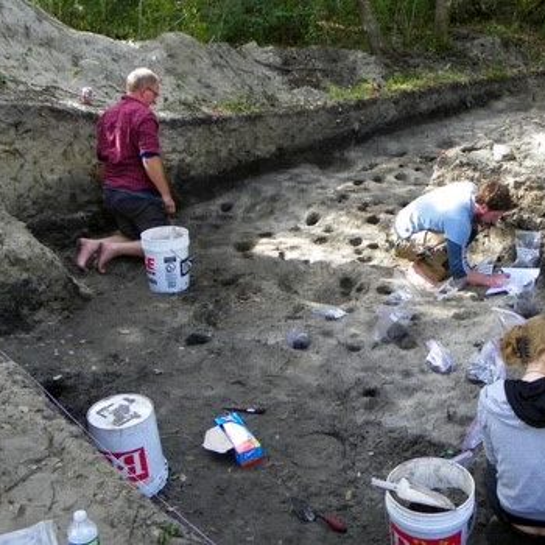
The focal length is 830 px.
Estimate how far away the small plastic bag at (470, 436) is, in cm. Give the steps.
Edges: (477, 417), (467, 450)
Actual size ≈ 17.7 cm
Size in the image = sqrt((477 - 467)^2 + (450 - 417)^2) = 34 px
Distance = focal length * actual size / size in the image = 830 * 17.7 / 34 = 432.1 cm
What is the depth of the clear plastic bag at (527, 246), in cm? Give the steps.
Edges: (527, 230), (527, 267)
Actual size ≈ 27.6 cm
Size in the image = 267 - 230 = 37 px
Distance = focal length * actual size / size in the image = 830 * 27.6 / 37 = 619.1 cm
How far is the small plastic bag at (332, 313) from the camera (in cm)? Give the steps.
Edges: (314, 311), (346, 311)
Actual size ≈ 21.9 cm
Size in the image = 346 - 314 = 32 px
Distance = focal length * actual size / size in the image = 830 * 21.9 / 32 = 568.0 cm
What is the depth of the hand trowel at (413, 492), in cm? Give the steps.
Edges: (372, 478), (450, 510)
Actual size ≈ 32.2 cm
Size in the image = sqrt((450 - 372)^2 + (510 - 478)^2) = 84 px
Distance = focal length * actual size / size in the image = 830 * 32.2 / 84 = 318.2 cm
